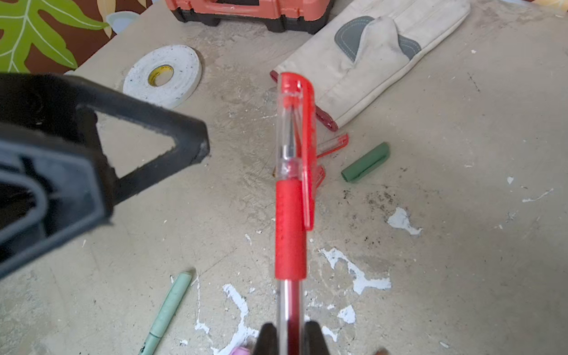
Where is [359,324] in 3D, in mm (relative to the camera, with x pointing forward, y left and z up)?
(268, -65, -119)

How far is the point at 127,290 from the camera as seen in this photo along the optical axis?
12.84 inches

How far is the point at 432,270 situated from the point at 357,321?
0.079m

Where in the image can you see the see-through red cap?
(293, 124)

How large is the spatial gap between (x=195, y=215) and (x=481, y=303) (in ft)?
0.940

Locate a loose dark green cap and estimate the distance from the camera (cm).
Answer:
(364,163), 32.2 cm

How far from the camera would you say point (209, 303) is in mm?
303

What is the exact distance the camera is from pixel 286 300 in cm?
9.3

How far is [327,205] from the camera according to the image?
0.321 m

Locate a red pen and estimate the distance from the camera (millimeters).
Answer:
[290,227], 96 millimeters

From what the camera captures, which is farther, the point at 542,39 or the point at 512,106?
the point at 542,39

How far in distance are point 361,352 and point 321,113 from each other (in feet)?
0.755

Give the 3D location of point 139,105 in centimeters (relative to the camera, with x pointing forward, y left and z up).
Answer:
(13.5, 6.5, 3.0)

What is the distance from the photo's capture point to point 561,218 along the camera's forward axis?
0.892 feet

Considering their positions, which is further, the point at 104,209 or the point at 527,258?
the point at 527,258

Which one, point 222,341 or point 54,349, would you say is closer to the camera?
point 222,341

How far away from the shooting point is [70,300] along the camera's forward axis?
33.5 centimetres

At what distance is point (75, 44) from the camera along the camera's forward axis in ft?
1.781

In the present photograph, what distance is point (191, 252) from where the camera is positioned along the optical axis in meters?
0.329

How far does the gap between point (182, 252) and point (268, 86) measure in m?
0.226
